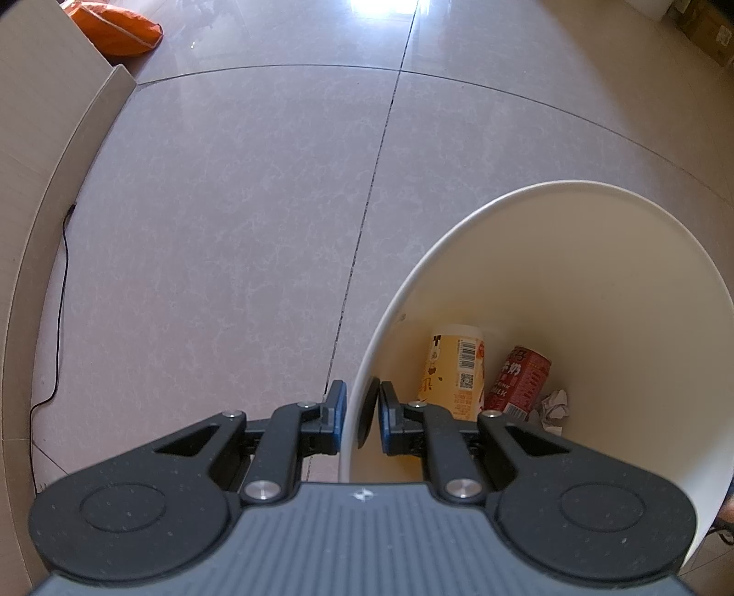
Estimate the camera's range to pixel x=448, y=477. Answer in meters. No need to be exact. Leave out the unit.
0.07
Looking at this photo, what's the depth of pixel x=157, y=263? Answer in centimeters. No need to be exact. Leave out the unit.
42
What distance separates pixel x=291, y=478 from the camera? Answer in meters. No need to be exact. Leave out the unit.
0.07
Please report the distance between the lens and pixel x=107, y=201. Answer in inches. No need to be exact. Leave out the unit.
18
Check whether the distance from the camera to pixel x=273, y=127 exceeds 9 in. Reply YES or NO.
YES
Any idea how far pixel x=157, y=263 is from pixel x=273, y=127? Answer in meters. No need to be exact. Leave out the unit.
0.26
